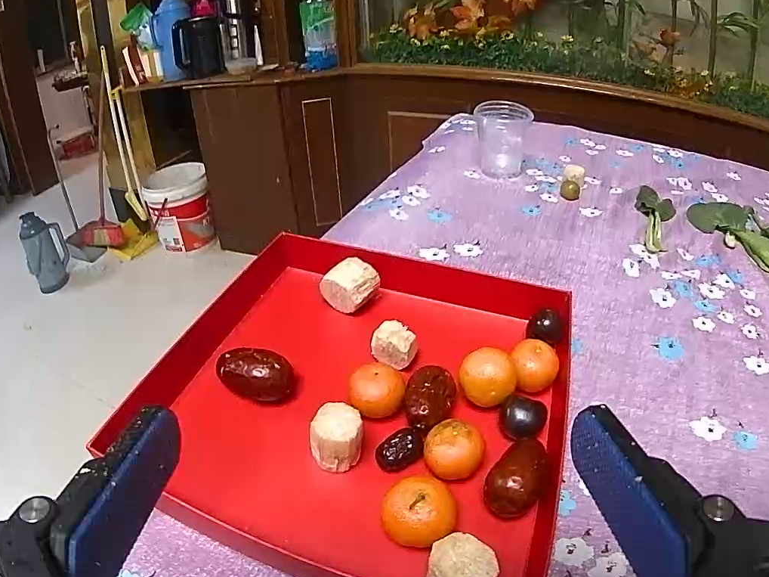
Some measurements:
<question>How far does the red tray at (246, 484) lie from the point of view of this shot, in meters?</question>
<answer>approx. 0.227 m</answer>
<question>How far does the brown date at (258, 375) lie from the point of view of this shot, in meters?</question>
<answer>approx. 0.265 m</answer>
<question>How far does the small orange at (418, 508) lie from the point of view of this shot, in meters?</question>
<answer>approx. 0.190 m</answer>
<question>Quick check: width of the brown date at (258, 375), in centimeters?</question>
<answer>approx. 3.1 cm</answer>
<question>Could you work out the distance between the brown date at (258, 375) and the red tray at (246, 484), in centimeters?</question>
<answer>approx. 6.6 cm</answer>
